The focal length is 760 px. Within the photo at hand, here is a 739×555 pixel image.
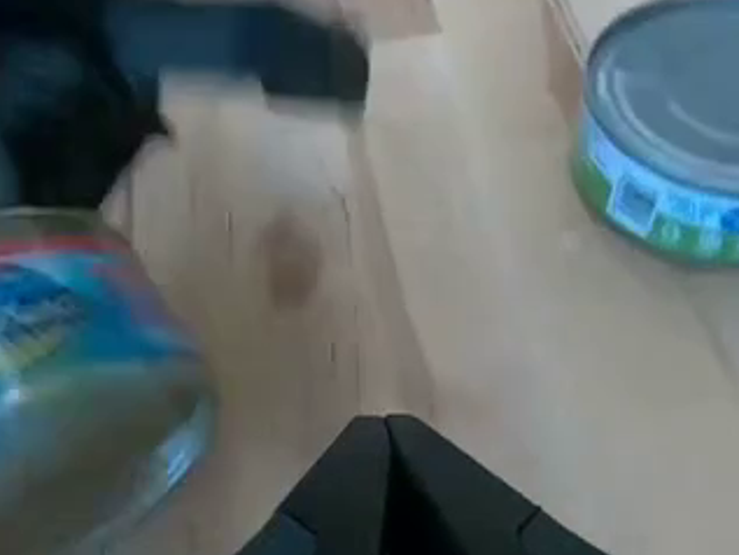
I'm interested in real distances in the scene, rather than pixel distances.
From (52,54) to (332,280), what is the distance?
10.1 centimetres

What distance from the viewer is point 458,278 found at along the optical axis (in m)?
0.228

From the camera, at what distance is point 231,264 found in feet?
0.774

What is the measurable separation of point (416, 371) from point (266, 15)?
10.1 centimetres

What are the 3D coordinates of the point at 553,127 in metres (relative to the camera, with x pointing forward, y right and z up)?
(0.263, 0.062, 0.051)

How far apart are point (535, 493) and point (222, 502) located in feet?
0.260

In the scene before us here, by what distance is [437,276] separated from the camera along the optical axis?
22.9 cm

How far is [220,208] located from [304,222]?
3.0cm

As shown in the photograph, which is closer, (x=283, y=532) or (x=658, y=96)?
(x=283, y=532)

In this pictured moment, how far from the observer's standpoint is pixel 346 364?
212 millimetres

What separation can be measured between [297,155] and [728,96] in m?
0.133

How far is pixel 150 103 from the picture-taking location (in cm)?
18.6

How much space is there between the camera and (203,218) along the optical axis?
0.248 m

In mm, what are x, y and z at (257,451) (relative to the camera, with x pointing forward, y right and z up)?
(198, -30, -46)

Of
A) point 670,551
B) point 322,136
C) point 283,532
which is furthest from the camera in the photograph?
point 322,136

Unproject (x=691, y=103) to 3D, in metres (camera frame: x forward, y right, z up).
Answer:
(0.220, 0.090, 0.048)

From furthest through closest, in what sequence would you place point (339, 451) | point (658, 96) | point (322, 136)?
point (322, 136) > point (658, 96) > point (339, 451)

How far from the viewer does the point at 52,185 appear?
0.584 ft

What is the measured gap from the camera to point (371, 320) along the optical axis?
22.1 centimetres

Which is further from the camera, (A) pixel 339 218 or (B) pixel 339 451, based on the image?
(A) pixel 339 218

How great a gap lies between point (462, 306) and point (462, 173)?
0.173 feet

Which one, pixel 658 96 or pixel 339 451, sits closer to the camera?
pixel 339 451

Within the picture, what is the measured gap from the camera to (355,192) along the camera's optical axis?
25.1 centimetres
